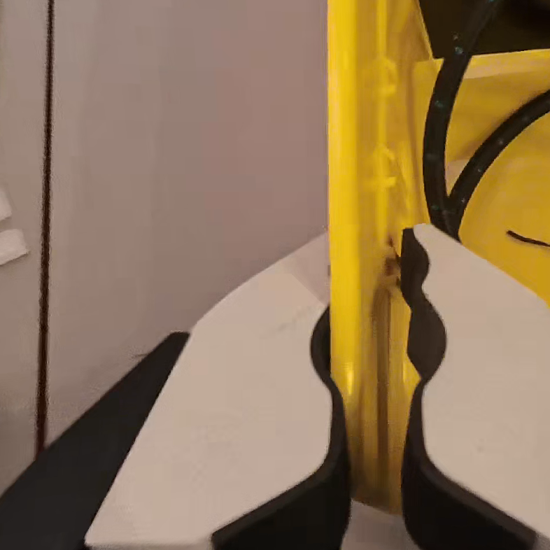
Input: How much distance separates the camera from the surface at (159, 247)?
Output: 23.9 centimeters.
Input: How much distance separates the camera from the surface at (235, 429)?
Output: 7.8 centimeters.
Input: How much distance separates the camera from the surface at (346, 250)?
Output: 10.4 centimeters.
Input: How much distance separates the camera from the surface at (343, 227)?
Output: 10.5 centimeters.
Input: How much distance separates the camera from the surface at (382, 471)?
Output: 10.8 centimeters.
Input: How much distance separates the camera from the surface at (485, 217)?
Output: 18.9 centimeters.
